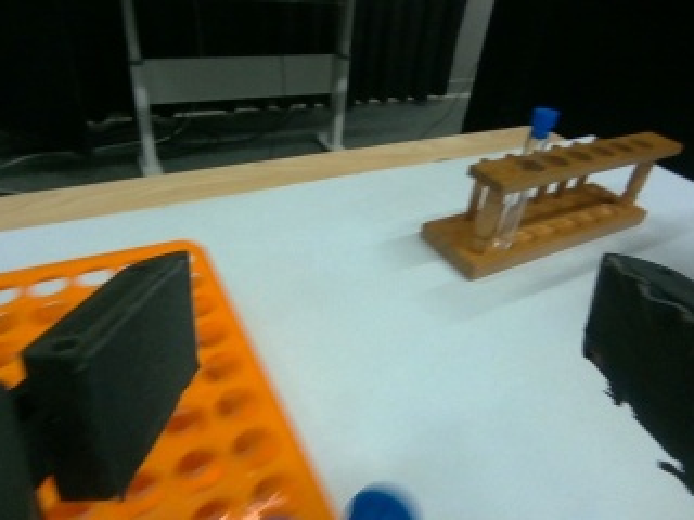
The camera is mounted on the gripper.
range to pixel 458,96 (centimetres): 285.5
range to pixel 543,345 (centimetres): 32.3
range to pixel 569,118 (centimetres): 126.8
